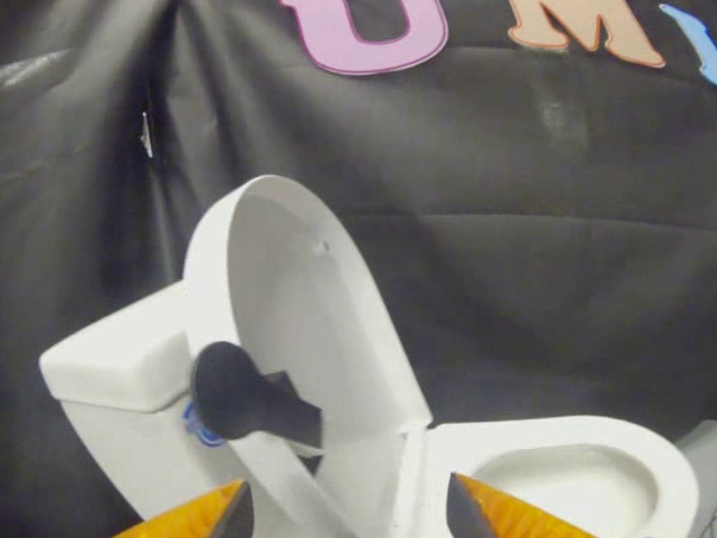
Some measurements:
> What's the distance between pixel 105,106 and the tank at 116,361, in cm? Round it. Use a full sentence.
The straight-line distance between pixel 105,106 and the tank at 116,361 is 61 cm.
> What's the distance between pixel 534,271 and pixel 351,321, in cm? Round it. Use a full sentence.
The straight-line distance between pixel 534,271 and pixel 351,321 is 39 cm.
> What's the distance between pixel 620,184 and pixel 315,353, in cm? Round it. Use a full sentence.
The straight-line distance between pixel 620,184 and pixel 315,353 is 65 cm.
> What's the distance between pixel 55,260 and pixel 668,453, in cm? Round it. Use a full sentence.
The straight-line distance between pixel 55,260 and pixel 668,453 is 91 cm.
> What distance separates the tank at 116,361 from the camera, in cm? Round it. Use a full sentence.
The distance between the lens and the tank at 116,361 is 19 cm.
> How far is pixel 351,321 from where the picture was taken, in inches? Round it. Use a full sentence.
The distance between the lens and pixel 351,321 is 20 in.
